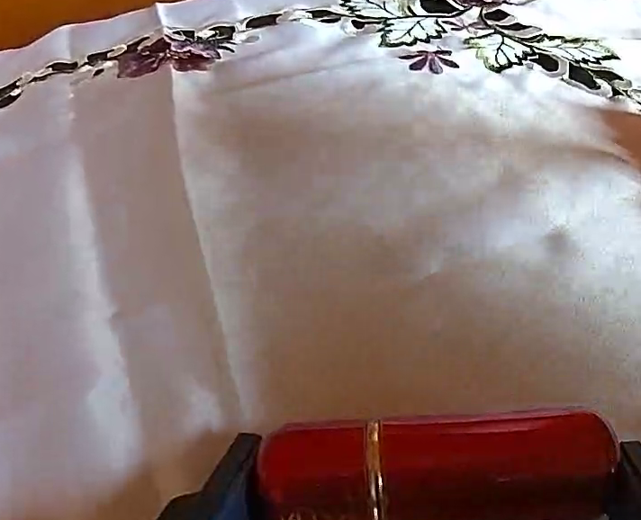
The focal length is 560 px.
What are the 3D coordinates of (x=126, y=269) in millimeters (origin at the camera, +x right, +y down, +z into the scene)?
(-62, 2, 168)

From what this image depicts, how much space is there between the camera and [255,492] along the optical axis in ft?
0.326

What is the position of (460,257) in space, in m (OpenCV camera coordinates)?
(0.043, -0.001, 0.167)

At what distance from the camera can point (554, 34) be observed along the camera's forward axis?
0.299 m

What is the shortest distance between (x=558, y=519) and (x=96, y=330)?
129mm

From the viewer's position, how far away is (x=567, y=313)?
14.7cm

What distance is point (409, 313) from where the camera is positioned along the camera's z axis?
0.151m

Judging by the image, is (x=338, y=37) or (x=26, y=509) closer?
(x=26, y=509)

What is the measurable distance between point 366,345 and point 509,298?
0.045 meters

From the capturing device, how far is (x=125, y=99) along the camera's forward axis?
0.827 ft

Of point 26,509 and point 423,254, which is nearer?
point 26,509

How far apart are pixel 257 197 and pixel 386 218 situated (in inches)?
1.79

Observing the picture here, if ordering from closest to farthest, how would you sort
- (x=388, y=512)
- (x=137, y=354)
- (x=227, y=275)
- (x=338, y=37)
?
(x=388, y=512)
(x=137, y=354)
(x=227, y=275)
(x=338, y=37)

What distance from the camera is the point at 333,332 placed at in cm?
14.8

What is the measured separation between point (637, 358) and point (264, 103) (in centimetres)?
18.3

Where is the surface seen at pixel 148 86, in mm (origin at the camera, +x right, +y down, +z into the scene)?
(-88, -86, 259)

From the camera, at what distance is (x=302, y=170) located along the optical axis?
202 mm

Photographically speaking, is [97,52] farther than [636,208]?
Yes

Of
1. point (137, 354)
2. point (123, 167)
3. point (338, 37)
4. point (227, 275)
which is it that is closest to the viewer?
point (137, 354)

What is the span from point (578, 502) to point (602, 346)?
60mm

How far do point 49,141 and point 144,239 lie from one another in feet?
0.329

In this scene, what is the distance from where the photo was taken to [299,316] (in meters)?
0.152

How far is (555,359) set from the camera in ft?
0.446
